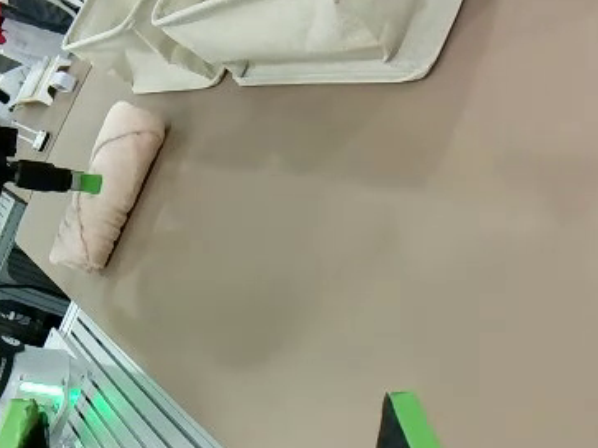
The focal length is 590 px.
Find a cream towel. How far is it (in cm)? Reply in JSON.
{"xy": [129, 139], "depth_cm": 68.9}
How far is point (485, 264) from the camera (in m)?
0.320
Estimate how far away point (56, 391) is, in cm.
101.3
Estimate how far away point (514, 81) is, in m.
0.339
